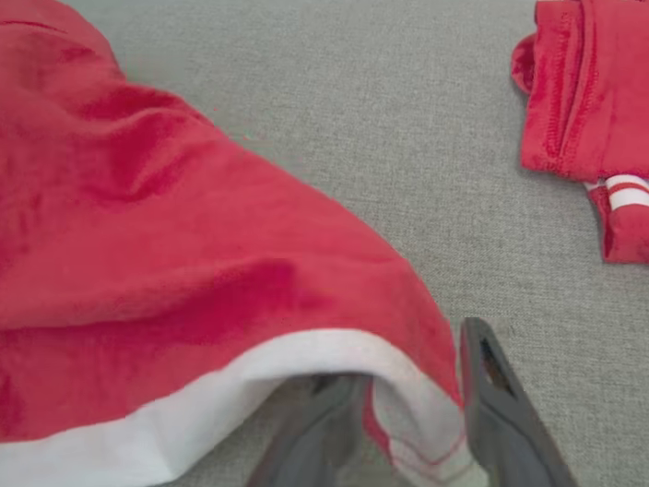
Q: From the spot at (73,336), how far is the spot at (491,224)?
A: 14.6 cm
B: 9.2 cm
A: A
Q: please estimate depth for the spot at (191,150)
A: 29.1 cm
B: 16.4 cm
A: B
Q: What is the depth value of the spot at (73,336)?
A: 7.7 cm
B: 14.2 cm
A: B
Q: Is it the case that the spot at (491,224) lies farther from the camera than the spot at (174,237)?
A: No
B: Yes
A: B
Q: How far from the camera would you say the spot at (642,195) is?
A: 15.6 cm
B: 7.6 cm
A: A
